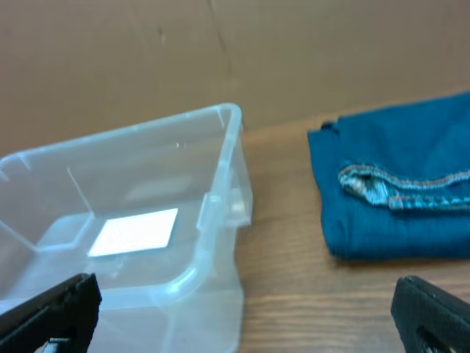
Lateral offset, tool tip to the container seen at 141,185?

Looks like 16.8 cm left.

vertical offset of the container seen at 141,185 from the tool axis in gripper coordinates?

Shift 15.3 cm down.

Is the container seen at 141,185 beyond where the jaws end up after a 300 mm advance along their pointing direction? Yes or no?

yes

